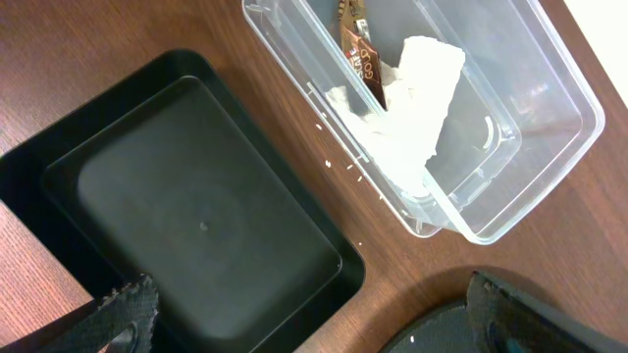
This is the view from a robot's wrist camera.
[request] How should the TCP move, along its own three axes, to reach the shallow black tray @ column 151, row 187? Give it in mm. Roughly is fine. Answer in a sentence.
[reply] The fingertips will meet the shallow black tray @ column 151, row 187 after a gripper-frame move of 153mm to the left, 67mm down and 192mm forward.
